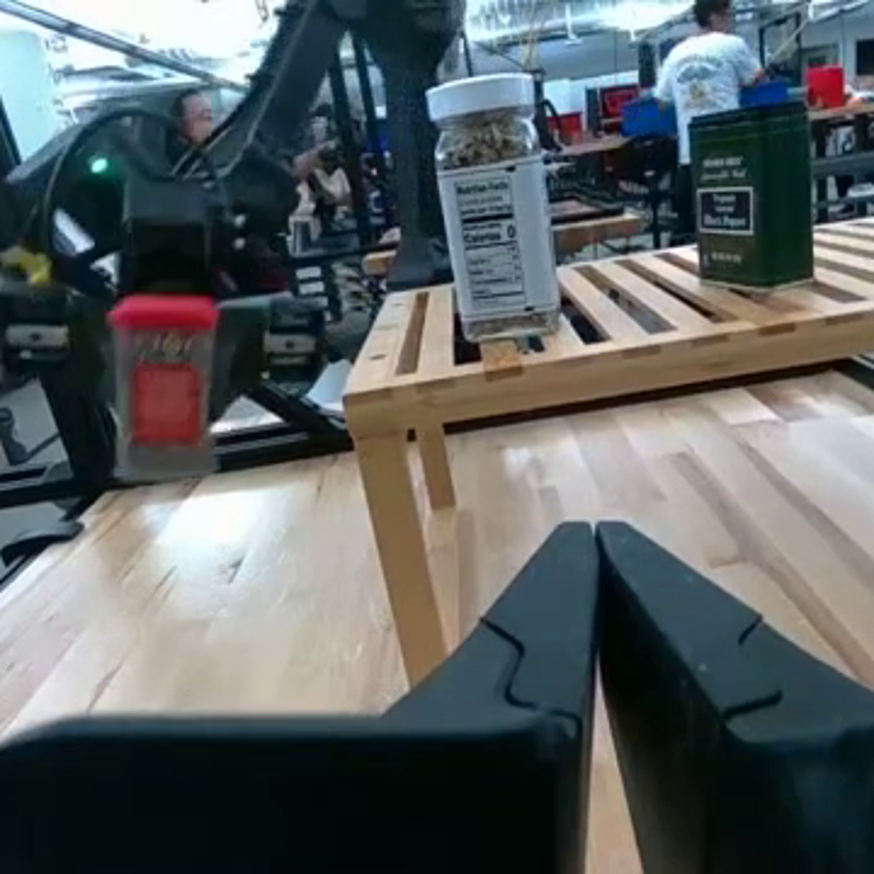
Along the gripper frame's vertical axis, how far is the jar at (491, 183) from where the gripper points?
0.038 m up

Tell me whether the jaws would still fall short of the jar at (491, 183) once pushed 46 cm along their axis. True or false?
false

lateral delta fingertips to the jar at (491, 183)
0.024 m left

